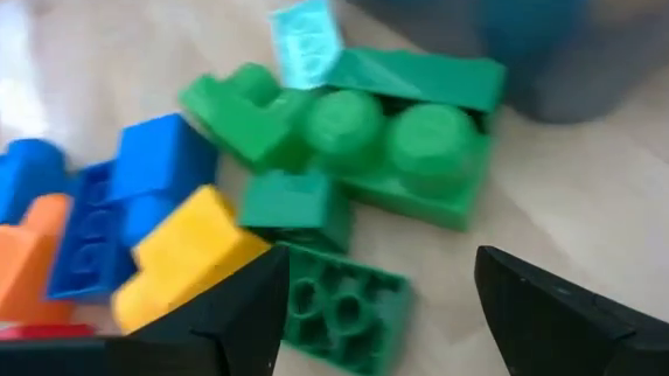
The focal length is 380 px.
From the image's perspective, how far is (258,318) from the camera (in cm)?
7.9

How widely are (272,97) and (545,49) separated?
110 millimetres

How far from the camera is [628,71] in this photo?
121 millimetres

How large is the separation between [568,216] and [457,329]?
0.179 feet

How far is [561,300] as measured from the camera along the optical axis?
0.227 feet

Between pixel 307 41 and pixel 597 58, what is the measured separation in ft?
0.427

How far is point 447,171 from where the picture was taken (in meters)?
0.113

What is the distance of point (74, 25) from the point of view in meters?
0.322

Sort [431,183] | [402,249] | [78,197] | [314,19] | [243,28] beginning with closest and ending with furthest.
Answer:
[431,183] → [402,249] → [78,197] → [314,19] → [243,28]

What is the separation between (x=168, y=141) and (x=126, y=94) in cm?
11.3

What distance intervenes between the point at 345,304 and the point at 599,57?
10.8 centimetres

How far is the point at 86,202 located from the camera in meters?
0.179

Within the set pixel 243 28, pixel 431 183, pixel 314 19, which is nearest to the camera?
pixel 431 183

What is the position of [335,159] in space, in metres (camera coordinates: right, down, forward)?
(0.001, -0.010, 0.130)

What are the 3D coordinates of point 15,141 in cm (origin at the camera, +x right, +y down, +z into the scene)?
(-17.6, -2.5, 21.4)

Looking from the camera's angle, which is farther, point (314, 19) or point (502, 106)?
point (314, 19)

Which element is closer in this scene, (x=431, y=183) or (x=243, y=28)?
(x=431, y=183)

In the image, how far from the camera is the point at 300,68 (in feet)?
0.603

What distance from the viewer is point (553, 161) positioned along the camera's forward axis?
0.446 ft

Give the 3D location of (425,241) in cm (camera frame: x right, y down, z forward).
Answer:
(3.4, 2.0, 14.0)

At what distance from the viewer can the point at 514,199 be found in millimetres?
135

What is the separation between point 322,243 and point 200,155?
0.082m

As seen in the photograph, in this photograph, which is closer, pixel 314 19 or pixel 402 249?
pixel 402 249
